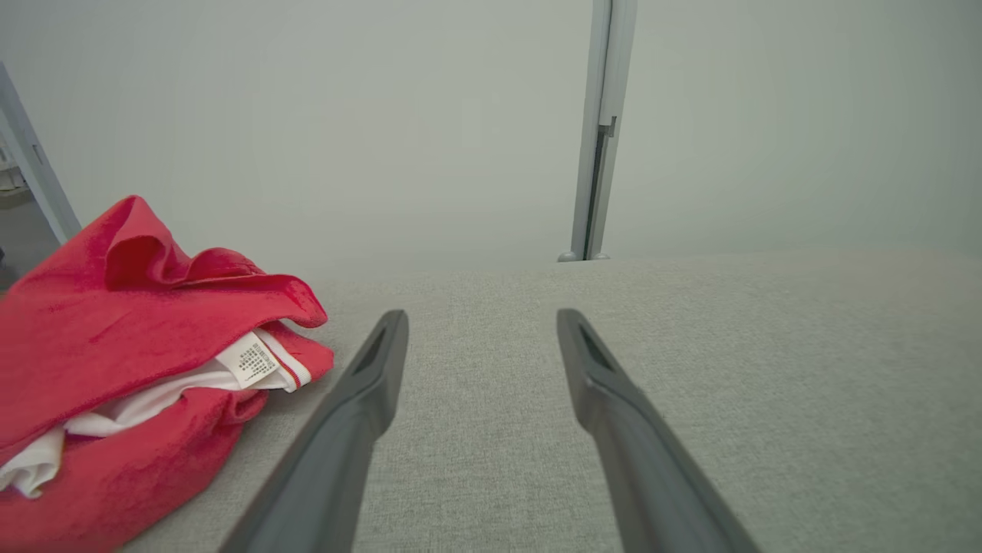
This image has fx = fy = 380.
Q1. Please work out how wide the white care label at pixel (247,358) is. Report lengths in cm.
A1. 2.5 centimetres

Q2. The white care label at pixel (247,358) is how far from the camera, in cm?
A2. 23.4 centimetres

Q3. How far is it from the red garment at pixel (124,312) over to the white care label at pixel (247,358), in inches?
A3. 2.9 inches

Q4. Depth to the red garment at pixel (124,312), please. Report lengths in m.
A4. 0.215 metres

